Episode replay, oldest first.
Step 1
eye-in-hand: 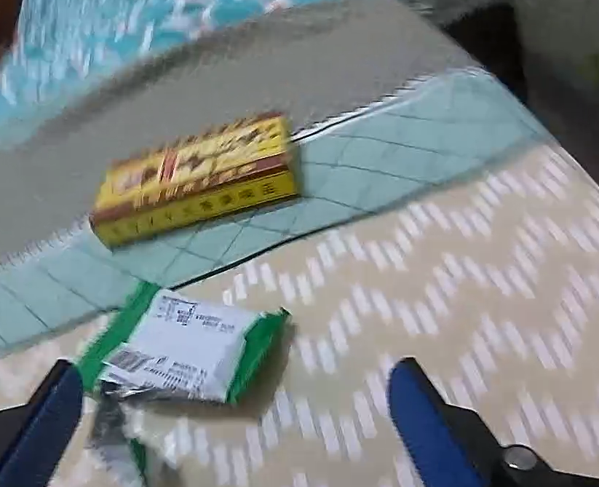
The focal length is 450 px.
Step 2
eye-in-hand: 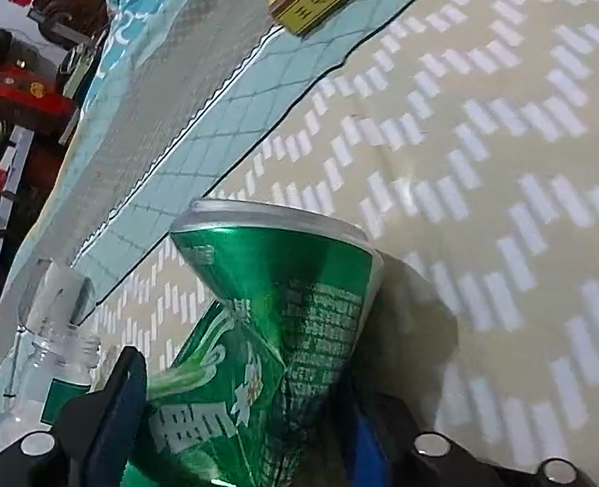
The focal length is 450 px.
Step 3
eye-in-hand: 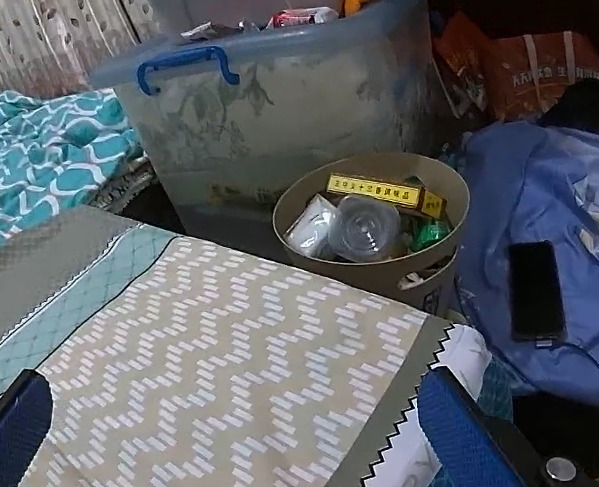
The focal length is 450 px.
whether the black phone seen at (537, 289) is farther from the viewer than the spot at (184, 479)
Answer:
Yes.
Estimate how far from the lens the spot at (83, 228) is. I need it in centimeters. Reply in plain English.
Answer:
Approximately 56.8 centimetres.
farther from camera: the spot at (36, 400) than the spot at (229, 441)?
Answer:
No.
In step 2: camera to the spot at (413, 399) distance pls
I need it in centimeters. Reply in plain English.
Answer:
Its depth is about 11.5 centimetres.
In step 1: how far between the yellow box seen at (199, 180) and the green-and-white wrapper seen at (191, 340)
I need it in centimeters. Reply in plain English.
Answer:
Around 9.4 centimetres, point to point.
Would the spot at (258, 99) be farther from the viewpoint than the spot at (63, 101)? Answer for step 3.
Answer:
No.
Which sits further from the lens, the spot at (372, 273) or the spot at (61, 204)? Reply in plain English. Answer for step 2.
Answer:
The more distant is the spot at (61, 204).
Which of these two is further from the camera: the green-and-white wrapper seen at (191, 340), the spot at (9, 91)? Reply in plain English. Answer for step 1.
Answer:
The spot at (9, 91), by depth.
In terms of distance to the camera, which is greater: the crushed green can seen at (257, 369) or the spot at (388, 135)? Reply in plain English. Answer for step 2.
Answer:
The spot at (388, 135) lies farther out.
